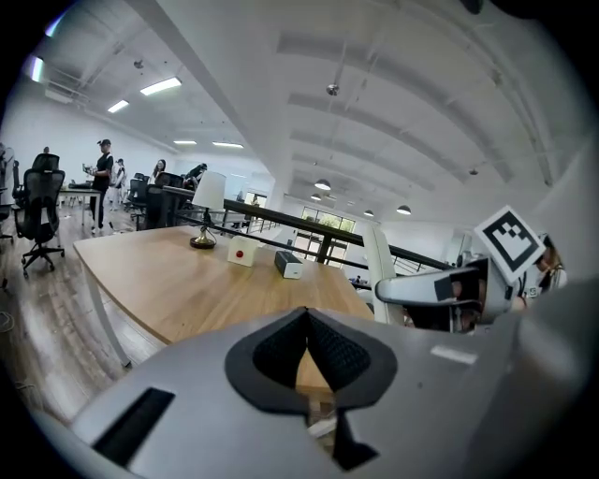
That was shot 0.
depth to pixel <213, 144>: 419 centimeters
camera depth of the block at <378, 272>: 16 centimeters
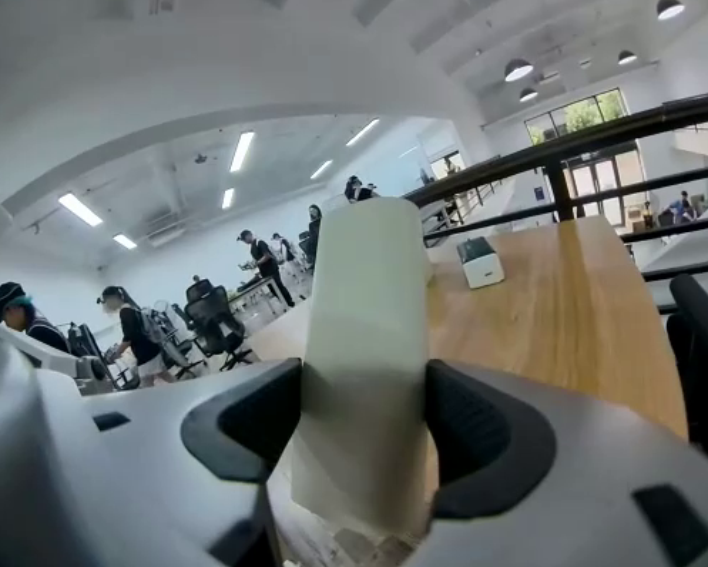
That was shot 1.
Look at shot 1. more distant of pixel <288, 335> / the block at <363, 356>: Pixel <288, 335>
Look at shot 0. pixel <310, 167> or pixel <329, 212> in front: Pixel <310, 167>
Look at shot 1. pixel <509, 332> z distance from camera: 32 centimeters
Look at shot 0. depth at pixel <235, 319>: 30 centimeters
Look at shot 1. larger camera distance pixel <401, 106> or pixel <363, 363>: Pixel <401, 106>
